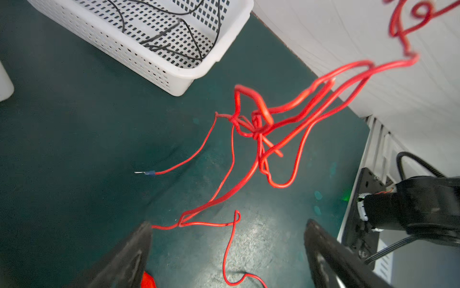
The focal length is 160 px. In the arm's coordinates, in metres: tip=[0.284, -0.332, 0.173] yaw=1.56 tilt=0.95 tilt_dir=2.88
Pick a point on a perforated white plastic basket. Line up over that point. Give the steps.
Perforated white plastic basket: at (91, 18)
Going straight down, the gripper lands at: (188, 225)
Offset right in the image ≈ -0.142 m
Offset up in the image ≈ 0.199 m
Image right, in the arm's axes = (cos(yaw), sin(yaw)) = (cos(1.56), sin(1.56)) = (0.011, 1.000)
Image up, in the arm's axes = (-sin(yaw), cos(yaw)) = (-1.000, 0.011)
Move = offset right · image right + offset up · image up = -0.142 · (0.011, 1.000) + 0.199 · (-1.000, 0.011) = (-0.201, -0.140) m
Target = tip + move = (0.284, -0.332) + (-0.201, -0.140) = (0.083, -0.472) m
Length of the move = √((-0.201)² + (-0.140)²) = 0.245 m
Already lined up (within 0.02 m)? 0.245 ≥ 0.02, so no
